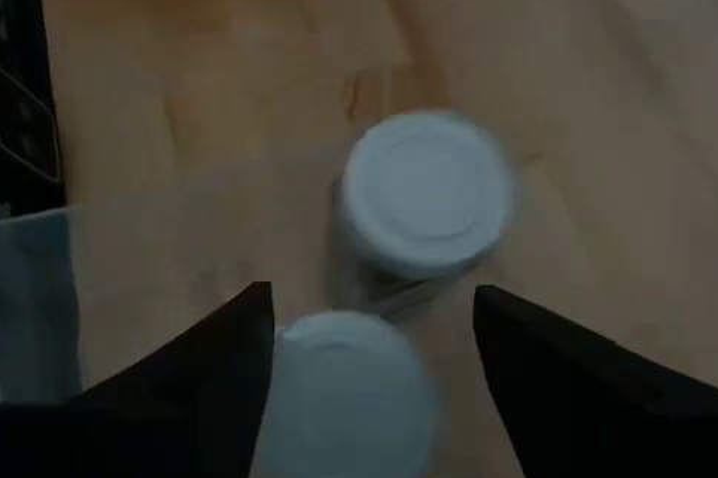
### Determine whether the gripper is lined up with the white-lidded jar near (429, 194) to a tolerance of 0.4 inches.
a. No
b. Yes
a

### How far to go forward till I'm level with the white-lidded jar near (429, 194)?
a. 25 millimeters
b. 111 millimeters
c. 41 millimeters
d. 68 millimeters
a

